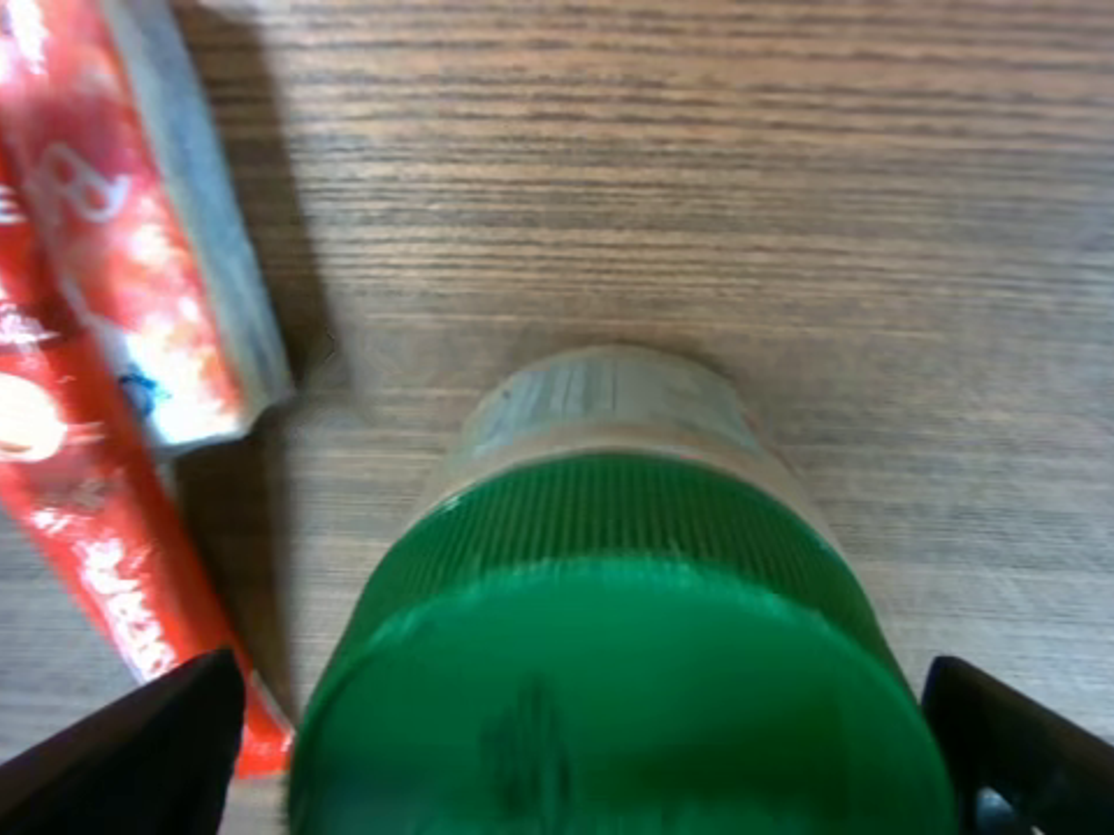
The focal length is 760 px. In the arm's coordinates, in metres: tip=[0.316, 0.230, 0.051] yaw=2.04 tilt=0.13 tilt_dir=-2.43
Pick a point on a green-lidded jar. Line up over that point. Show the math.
Green-lidded jar: pixel (616, 671)
Spot straight below the gripper: (590, 499)
Error right in the picture ≈ 0.005 m
Error up in the picture ≈ 0.020 m (as if seen from straight overhead; perspective puts the point's pixel below the landing spot)
Picture right, in the arm's axes = (cos(yaw), sin(yaw)) = (cos(2.04), sin(2.04)) = (-0.452, 0.892)
Picture up, in the arm's axes = (-sin(yaw), cos(yaw)) = (-0.892, -0.452)
Move = error right × picture right + error up × picture up = 0.005 × (-0.452, 0.892) + 0.020 × (-0.892, -0.452) = (-0.020, -0.005) m
New position = tip + move = (0.316, 0.230) + (-0.020, -0.005) = (0.296, 0.225) m
Length of the move = √((-0.020)² + (-0.005)²) = 0.021 m
Lined up before moving (within 0.02 m)? 0.021 ≥ 0.02, so no
